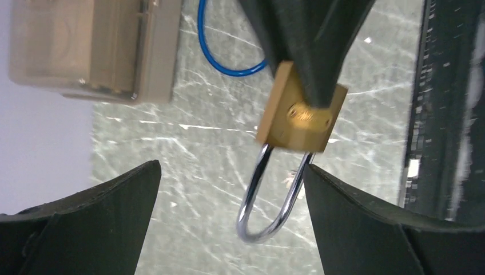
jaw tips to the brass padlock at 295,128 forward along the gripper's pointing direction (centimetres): 0.8
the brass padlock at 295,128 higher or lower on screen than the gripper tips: higher
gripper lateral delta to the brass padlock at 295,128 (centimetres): 3.5 right
